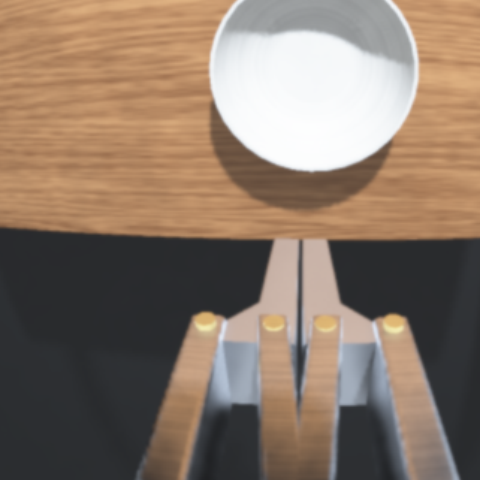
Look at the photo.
the spot at pixel <117, 187> offset from the fingertips along pointing direction	30.1 cm
gripper approach distance the bowl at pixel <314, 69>	29.5 cm
left-right and up-down from the tool axis to the bowl	right 1.1 cm and up 1.5 cm
hand lateral shift for the spot at pixel <287, 88>	left 1.4 cm
the spot at pixel <228, 154> separation from fingertips	31.8 cm
fingertip plane to the spot at pixel <287, 88>	29.5 cm
